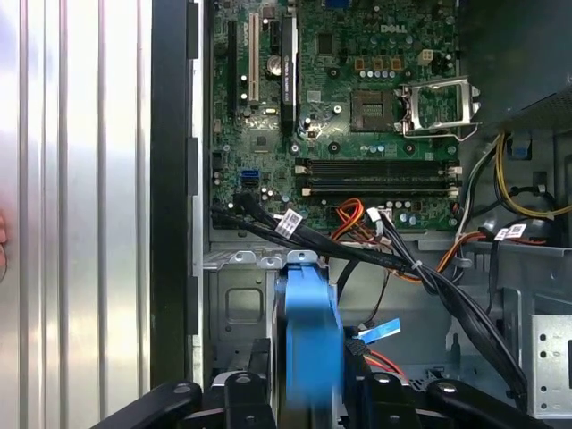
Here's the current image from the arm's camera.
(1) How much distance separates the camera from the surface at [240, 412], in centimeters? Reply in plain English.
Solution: The surface at [240, 412] has a depth from the camera of 9.0 cm.
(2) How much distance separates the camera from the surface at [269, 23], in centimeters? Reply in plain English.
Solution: The surface at [269, 23] has a depth from the camera of 34.7 cm.
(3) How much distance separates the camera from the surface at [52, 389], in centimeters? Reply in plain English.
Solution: The surface at [52, 389] has a depth from the camera of 35.7 cm.
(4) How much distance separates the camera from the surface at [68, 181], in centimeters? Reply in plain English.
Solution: The surface at [68, 181] has a depth from the camera of 36.1 cm.
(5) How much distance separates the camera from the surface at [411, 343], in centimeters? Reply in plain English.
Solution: The surface at [411, 343] has a depth from the camera of 36.6 cm.
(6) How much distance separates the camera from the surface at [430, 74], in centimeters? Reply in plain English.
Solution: The surface at [430, 74] has a depth from the camera of 35.3 cm.
